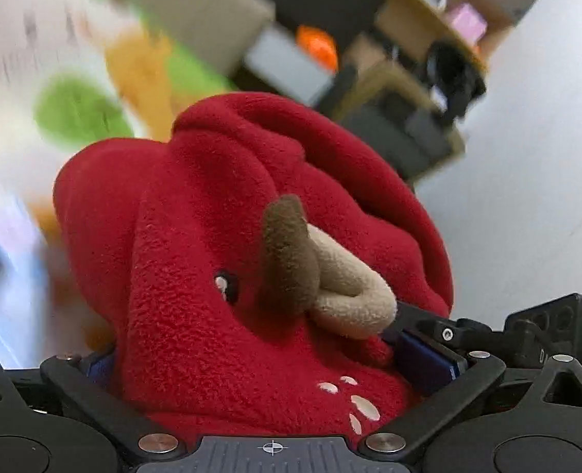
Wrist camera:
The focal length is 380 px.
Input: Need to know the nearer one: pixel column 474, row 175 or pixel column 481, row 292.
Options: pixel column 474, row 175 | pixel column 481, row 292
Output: pixel column 481, row 292
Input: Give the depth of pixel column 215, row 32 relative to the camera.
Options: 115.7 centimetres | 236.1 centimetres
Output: 115.7 centimetres
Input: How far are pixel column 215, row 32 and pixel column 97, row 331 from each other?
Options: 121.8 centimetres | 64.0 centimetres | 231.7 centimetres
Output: 121.8 centimetres
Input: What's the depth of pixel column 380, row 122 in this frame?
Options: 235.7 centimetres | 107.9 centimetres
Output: 107.9 centimetres
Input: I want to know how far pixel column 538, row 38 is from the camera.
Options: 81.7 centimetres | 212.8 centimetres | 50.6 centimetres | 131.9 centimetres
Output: 131.9 centimetres
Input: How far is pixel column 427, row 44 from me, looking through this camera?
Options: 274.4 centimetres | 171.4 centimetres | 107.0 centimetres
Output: 171.4 centimetres
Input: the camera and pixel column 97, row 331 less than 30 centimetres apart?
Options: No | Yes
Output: Yes
